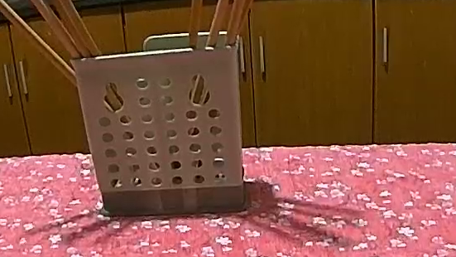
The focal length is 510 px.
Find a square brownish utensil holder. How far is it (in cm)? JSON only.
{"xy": [160, 118], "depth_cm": 40.8}
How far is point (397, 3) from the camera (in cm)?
146.5
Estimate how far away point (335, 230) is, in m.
0.404
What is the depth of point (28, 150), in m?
1.638
